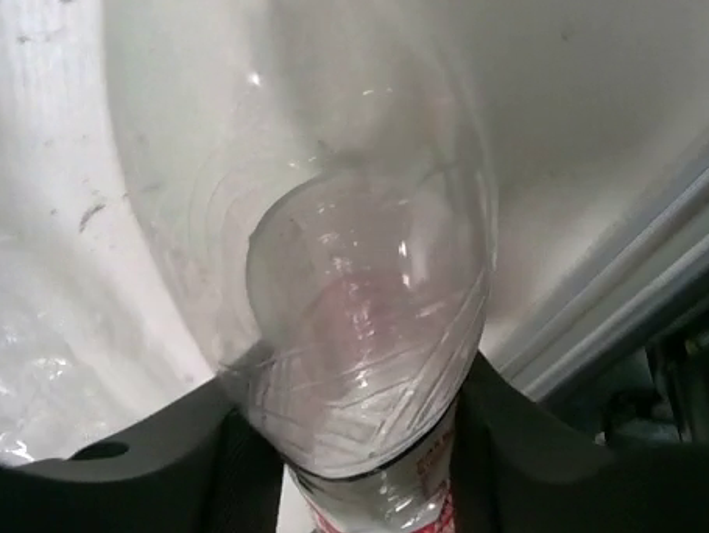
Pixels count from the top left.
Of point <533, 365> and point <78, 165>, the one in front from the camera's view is point <78, 165>.
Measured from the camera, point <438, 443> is eleven centimetres away.
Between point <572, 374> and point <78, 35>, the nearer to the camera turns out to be point <78, 35>.
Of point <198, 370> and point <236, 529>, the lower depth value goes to point <236, 529>.
